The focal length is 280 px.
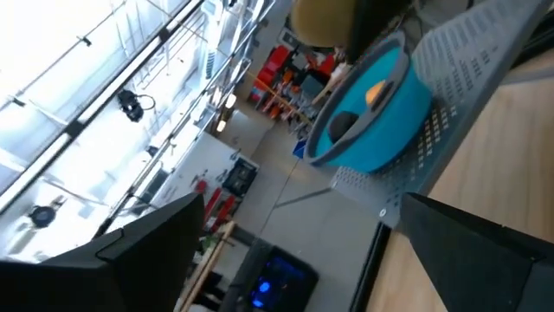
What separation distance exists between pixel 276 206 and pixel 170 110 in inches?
109.67

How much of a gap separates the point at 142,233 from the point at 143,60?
430.0cm

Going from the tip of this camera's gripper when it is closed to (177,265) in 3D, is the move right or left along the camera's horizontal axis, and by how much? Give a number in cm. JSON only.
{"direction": "left", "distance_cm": 4.1}

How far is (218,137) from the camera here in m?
5.668

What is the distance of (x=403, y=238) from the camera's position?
0.489 meters

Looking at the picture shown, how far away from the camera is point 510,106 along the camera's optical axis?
0.444 m

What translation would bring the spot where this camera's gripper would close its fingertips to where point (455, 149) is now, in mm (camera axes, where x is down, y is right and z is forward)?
(-28, 165, 166)

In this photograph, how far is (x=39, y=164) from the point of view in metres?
3.218

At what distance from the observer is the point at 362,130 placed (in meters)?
0.282

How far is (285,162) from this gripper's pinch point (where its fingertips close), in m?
5.212

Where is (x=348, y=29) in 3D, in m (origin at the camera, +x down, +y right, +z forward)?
(-0.096, 0.052, 0.208)

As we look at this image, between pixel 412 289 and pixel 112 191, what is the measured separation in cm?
569.3

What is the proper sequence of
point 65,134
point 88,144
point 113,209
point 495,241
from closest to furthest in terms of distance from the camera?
point 495,241 < point 65,134 < point 88,144 < point 113,209

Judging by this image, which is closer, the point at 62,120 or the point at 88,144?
the point at 62,120

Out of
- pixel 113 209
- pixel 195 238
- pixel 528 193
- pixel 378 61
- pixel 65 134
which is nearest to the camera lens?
pixel 195 238

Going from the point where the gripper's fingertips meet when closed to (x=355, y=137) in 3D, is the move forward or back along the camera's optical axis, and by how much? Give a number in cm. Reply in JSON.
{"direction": "forward", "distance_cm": 18.3}

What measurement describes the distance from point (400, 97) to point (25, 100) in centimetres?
408.3

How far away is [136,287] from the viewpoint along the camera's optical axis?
6.5 centimetres

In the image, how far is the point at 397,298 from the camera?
0.425 meters

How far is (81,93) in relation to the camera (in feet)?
12.011

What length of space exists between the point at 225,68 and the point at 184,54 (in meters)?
0.773

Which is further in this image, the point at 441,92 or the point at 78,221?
the point at 78,221

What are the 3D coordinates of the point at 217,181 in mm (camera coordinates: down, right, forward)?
(437, -1192, 5439)

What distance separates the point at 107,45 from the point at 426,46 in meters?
4.292

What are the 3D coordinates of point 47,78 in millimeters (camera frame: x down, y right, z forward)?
(-919, -2651, 3168)

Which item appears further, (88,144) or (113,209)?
(113,209)

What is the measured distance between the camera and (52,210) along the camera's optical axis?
3.977m
